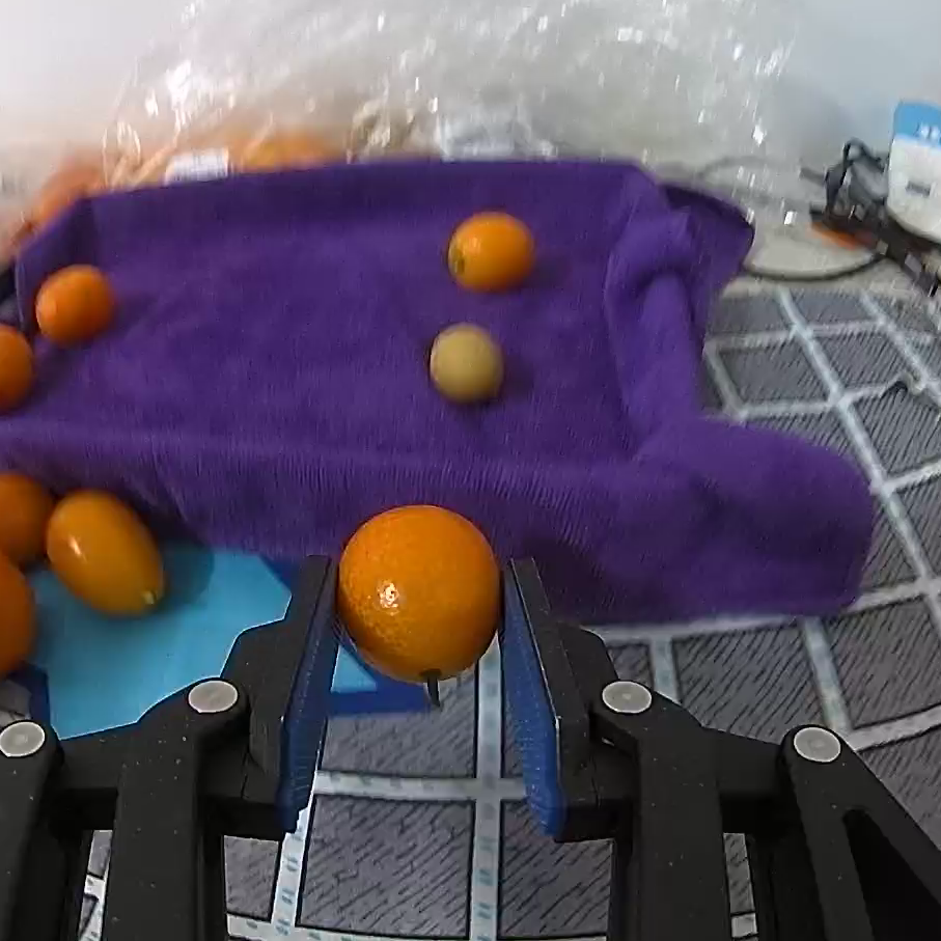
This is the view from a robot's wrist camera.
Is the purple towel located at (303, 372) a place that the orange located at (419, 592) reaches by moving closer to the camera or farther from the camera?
farther
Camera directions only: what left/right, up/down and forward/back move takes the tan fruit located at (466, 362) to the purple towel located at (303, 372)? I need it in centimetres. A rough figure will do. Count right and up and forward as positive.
-6, 0, 4
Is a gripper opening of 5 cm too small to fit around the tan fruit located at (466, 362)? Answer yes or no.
no
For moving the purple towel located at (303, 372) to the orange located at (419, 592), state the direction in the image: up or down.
down
